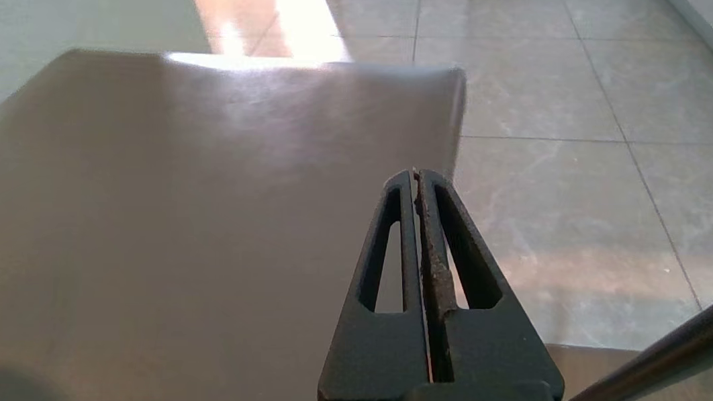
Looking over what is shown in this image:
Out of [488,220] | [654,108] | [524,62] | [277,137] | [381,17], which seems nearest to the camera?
[277,137]

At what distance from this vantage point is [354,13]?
1.808 meters

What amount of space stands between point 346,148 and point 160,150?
0.429ft

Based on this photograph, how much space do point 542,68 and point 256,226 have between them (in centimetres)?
140.7

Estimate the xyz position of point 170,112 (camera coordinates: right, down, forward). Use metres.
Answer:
(-0.141, -0.067, 0.335)

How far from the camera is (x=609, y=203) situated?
0.971 m

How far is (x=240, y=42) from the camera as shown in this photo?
171.8 cm

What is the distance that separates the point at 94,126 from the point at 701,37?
5.964 feet

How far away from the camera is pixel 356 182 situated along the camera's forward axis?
0.264 meters

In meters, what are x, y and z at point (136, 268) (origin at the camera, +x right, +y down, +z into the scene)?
(-0.119, 0.037, 0.240)

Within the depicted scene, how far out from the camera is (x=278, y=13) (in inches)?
74.05

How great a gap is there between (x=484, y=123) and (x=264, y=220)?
1.086 meters

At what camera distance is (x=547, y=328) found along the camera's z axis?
0.784 meters

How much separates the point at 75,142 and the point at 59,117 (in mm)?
42

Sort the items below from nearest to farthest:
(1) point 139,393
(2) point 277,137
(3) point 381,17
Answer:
(1) point 139,393 < (2) point 277,137 < (3) point 381,17

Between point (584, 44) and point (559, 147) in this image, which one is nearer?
point (559, 147)

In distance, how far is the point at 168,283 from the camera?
0.761 feet

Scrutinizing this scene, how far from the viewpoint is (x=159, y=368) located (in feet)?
0.665

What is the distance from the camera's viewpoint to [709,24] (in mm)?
1326

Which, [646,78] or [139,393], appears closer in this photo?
[139,393]

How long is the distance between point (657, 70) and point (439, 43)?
72.4cm

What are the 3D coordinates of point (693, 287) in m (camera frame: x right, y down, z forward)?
(0.670, 0.172, 0.805)

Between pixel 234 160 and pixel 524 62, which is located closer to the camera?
pixel 234 160
